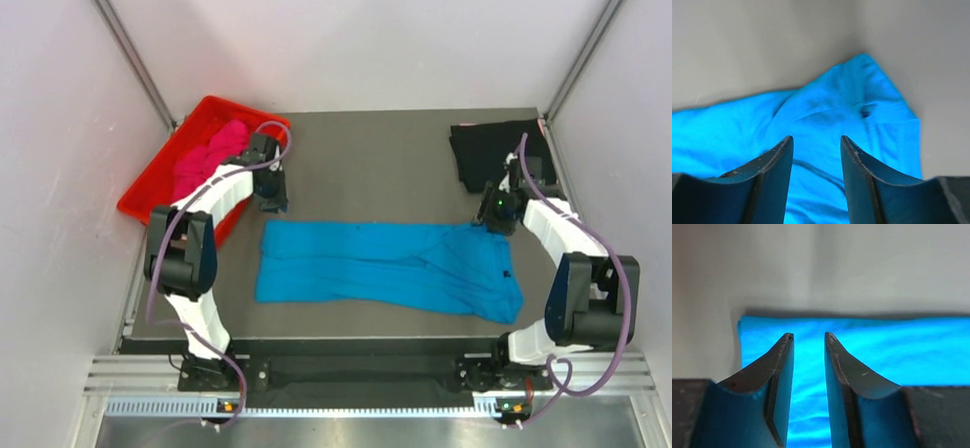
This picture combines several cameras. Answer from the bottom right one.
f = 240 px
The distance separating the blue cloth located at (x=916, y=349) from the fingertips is 12 cm.
